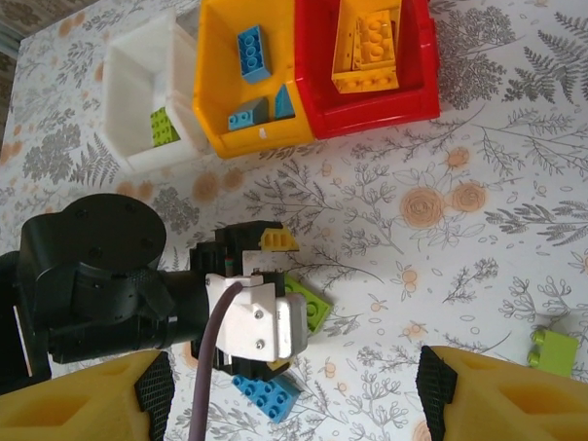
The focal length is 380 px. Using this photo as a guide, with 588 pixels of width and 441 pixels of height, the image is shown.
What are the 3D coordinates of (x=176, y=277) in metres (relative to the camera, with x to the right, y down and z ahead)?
(-0.089, 0.044, 0.287)

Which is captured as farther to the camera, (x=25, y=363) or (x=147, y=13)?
(x=147, y=13)

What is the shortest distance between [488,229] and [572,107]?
0.404 feet

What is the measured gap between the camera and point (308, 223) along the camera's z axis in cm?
40.5

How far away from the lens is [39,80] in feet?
2.32

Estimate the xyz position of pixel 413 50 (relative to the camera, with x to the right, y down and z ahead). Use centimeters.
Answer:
(12.2, -17.4, 38.7)

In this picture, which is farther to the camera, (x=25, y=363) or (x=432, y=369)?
(x=25, y=363)

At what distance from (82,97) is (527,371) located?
0.73m

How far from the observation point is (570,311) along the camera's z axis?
0.29m

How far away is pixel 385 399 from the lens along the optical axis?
338 mm

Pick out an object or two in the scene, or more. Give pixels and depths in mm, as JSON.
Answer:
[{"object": "white bin", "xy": [142, 75], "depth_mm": 538}]

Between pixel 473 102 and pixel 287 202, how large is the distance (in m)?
0.21

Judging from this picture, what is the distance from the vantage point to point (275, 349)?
9.82 inches

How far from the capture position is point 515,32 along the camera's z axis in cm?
35.1

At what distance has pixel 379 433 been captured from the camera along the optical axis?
33.4 centimetres

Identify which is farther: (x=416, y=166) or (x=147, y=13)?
(x=147, y=13)

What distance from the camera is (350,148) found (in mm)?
401

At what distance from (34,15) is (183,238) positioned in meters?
0.65
